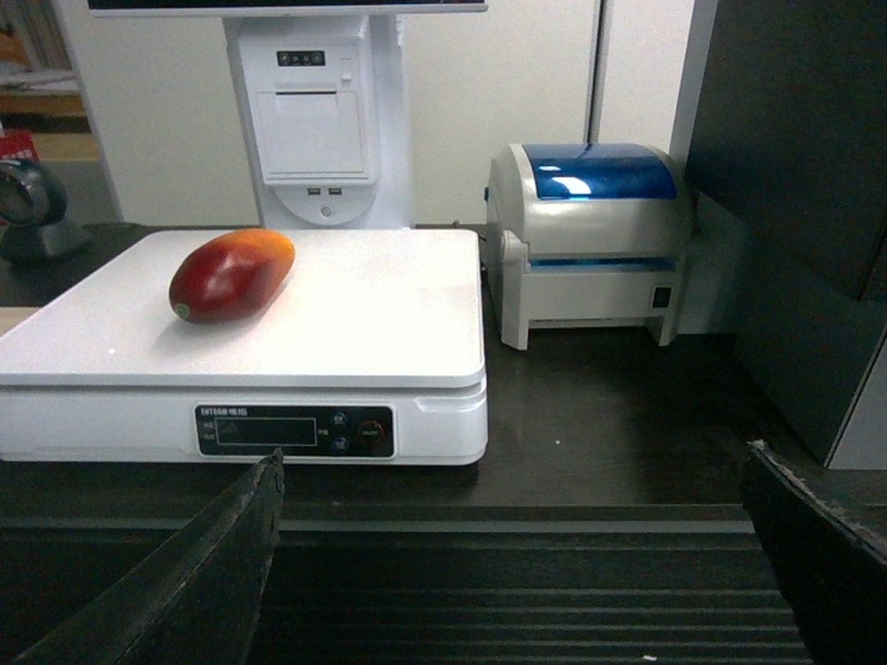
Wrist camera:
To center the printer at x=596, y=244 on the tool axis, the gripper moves 0.113 meters to the right and 0.102 meters down.
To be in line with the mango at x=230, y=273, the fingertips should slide 0.168 meters to the left.
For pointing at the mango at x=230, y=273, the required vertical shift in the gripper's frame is down.
